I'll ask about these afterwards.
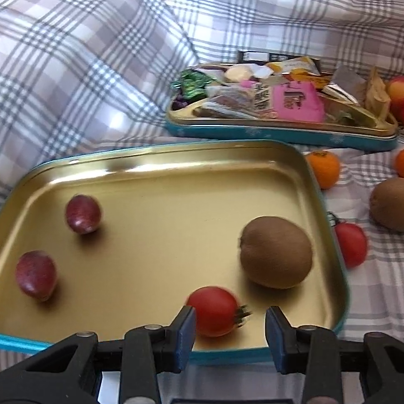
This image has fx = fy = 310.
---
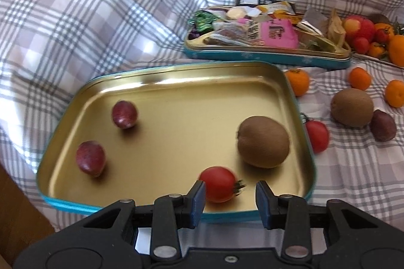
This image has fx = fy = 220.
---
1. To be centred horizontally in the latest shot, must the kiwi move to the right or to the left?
left
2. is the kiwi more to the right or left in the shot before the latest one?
right
